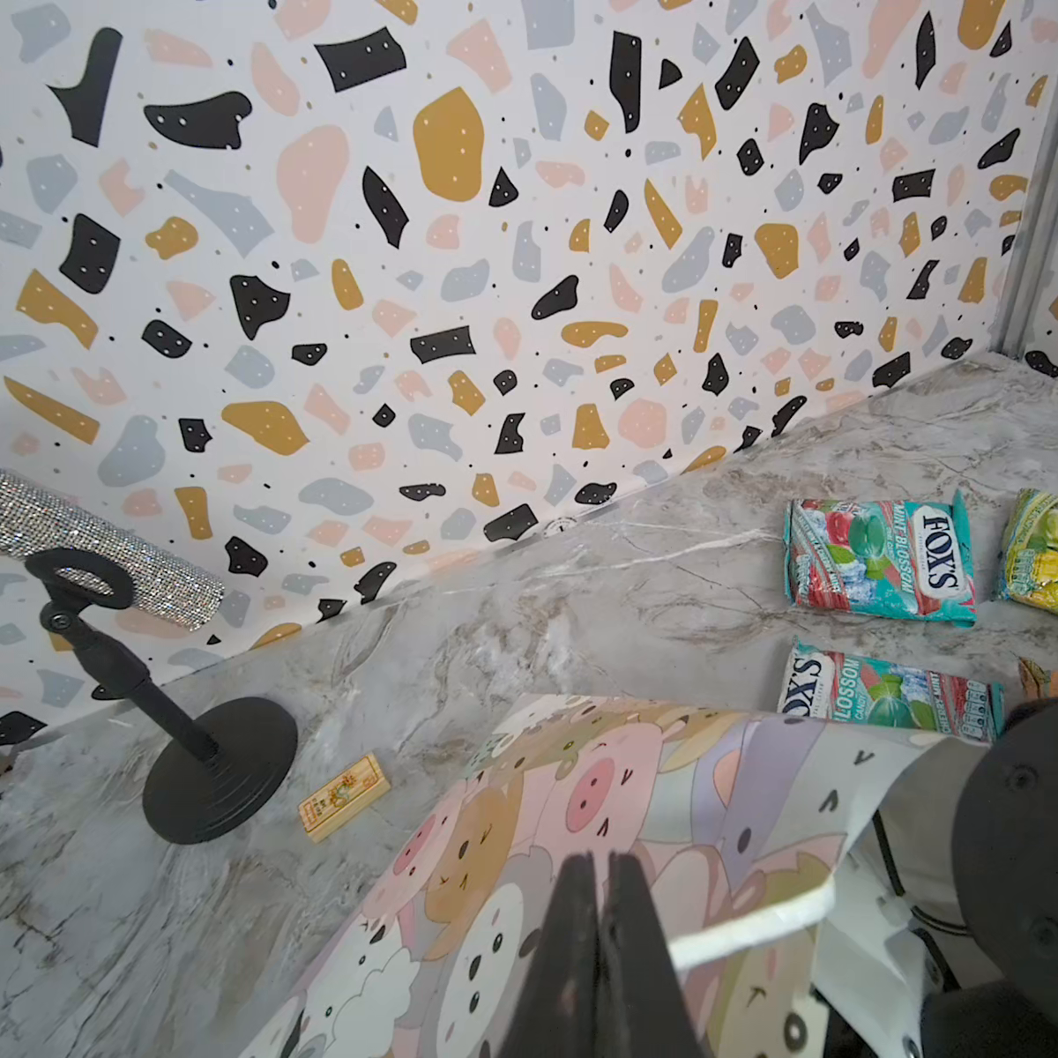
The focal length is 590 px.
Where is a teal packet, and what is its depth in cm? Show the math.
Position in the image: (876, 556)
Edges: (786, 568), (971, 558)
Apparent size = √((971 − 786)² + (568 − 558)²) = 185 px
Physical size ≈ 14.6 cm
Distance = focal length × physical size / apparent size = 590 × 14.6 / 185 = 46.6 cm
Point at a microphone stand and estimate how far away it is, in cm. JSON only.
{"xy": [218, 773], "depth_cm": 45.9}
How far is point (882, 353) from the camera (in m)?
0.712
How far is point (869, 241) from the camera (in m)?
0.620
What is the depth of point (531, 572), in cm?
58.5
